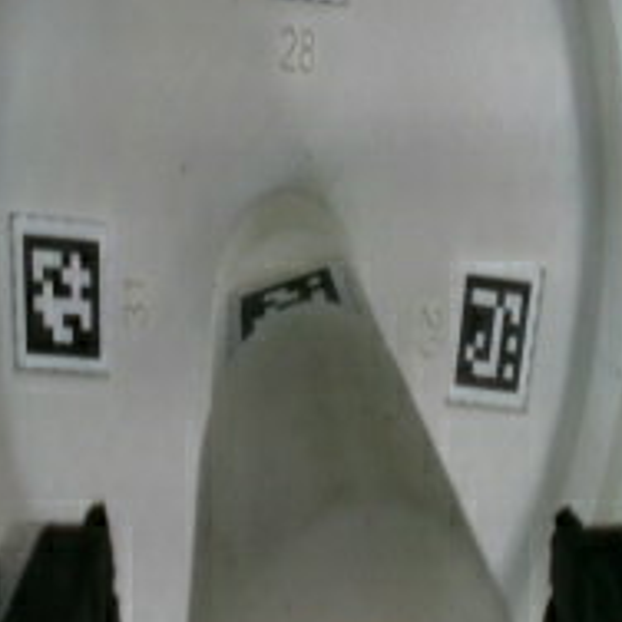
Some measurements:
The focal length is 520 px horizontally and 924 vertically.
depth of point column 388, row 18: 0.142 meters.
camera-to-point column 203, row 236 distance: 0.148 meters.
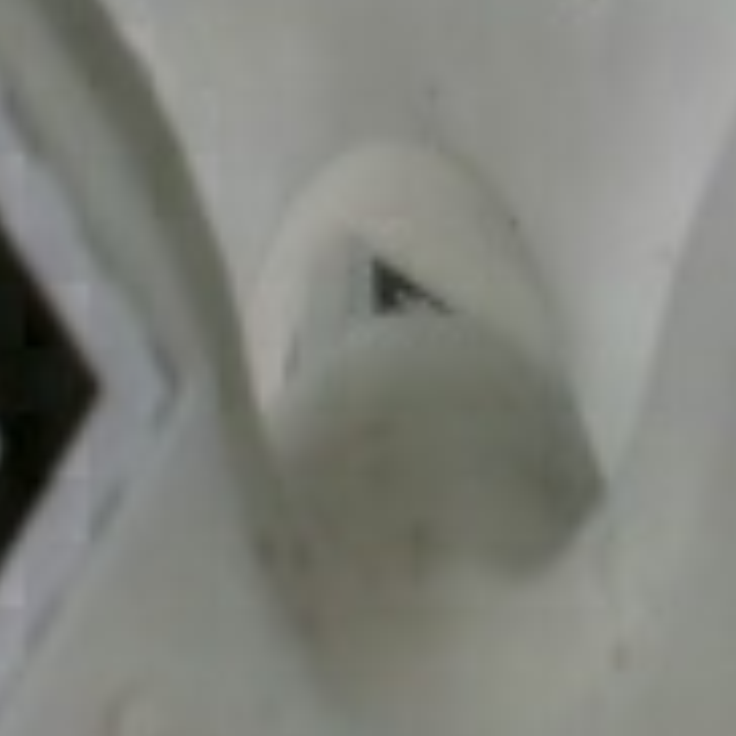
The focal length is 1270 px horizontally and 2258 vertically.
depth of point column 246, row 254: 0.144 meters.
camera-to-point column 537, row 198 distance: 0.143 meters.
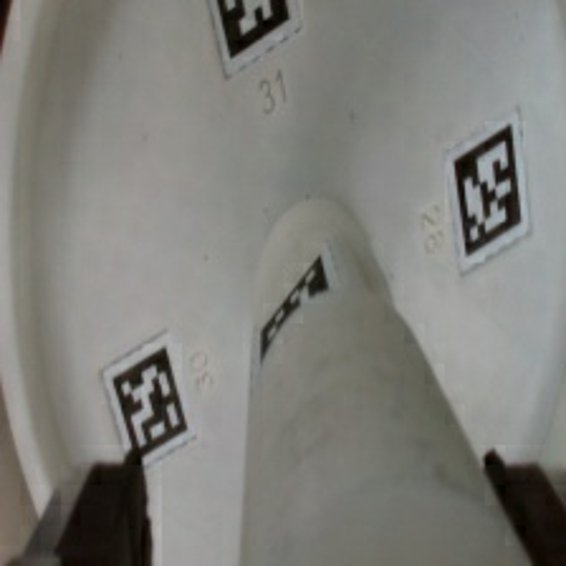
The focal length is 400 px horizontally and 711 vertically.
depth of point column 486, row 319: 0.150 meters.
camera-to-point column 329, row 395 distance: 0.062 meters.
